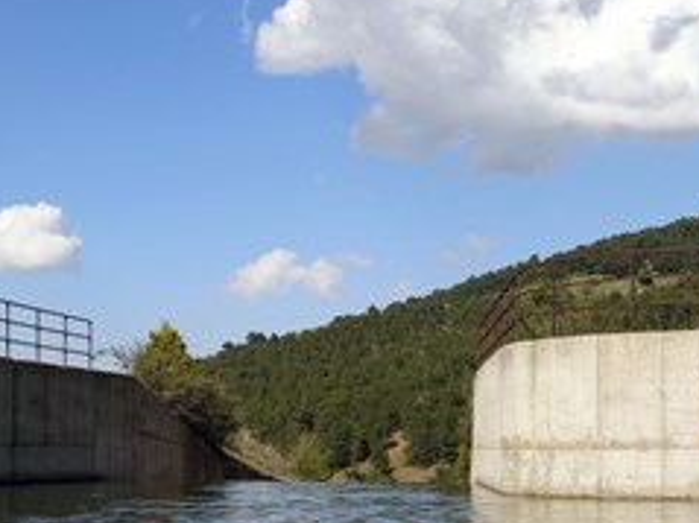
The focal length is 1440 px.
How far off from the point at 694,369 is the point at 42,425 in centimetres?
1652

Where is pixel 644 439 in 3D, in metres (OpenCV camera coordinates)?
(4.94, 2.99, 23.61)

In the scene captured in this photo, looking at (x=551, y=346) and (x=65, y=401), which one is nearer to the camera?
(x=551, y=346)

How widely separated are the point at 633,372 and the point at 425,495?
33.0 ft

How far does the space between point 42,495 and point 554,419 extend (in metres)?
10.3

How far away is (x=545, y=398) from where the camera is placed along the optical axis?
25324 mm

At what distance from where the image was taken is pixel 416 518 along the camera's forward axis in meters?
22.4

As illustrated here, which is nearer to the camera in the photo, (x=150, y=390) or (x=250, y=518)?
(x=250, y=518)

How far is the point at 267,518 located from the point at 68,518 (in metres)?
3.01

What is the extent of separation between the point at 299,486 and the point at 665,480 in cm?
1723

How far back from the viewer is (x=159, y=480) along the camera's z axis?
4032 centimetres

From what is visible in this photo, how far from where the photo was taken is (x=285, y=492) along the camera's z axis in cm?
3370

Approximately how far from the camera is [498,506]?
2444 centimetres

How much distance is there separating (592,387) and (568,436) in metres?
1.06

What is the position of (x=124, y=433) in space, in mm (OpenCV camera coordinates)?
(-5772, 4490, 37889)

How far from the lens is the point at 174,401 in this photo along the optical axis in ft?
147

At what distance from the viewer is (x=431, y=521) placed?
21539mm

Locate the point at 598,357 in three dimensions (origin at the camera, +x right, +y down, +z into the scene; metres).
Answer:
(4.25, 1.65, 24.24)

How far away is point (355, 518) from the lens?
2268 cm

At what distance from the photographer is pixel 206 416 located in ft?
151
